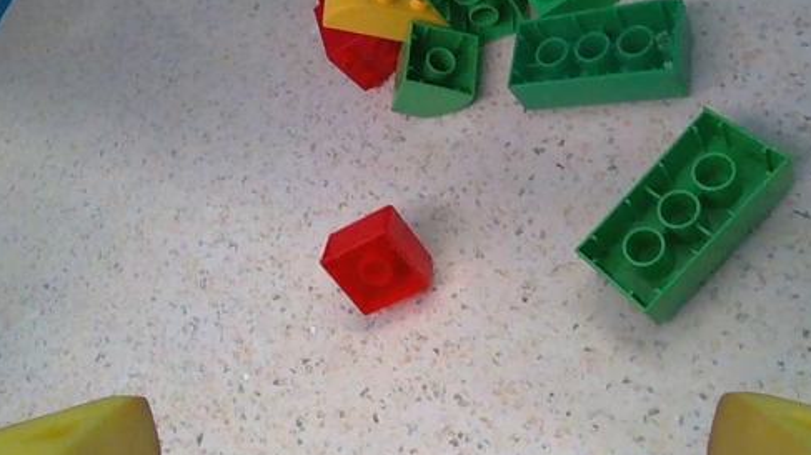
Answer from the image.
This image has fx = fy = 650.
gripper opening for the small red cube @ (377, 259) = 3.7 cm.
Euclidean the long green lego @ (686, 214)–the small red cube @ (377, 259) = 11.3 cm.
